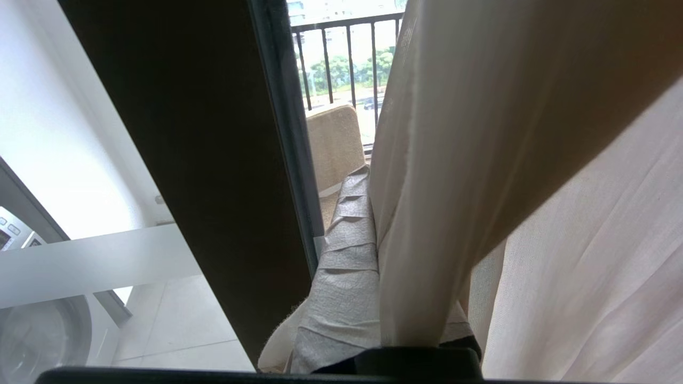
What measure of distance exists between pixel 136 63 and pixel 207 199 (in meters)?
0.099

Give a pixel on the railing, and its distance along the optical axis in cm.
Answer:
(350,58), 162.5 cm

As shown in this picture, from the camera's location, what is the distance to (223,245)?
280 millimetres

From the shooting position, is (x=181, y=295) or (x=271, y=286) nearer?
(x=271, y=286)

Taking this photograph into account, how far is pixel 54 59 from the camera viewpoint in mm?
1320

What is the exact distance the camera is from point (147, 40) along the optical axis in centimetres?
20.0

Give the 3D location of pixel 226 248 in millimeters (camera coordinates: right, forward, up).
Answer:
(-98, 282, -40)

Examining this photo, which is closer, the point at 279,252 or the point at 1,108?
the point at 279,252

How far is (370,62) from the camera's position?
5.404 ft

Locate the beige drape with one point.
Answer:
(479,160)

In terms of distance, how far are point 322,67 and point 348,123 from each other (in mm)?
328

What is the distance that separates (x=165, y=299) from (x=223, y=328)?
356 millimetres

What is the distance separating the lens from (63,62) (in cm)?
134.6

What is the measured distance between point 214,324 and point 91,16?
1555 mm

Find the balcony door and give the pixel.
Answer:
(213, 160)

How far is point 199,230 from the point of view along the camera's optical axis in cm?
27.1

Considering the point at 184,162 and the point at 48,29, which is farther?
the point at 48,29

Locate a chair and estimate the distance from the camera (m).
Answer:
(333, 144), 1.526 m

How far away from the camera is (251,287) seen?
30.6cm

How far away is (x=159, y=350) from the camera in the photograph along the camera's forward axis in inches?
57.27

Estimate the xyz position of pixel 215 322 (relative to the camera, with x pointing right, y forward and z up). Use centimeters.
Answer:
(-58.2, 153.1, -54.2)
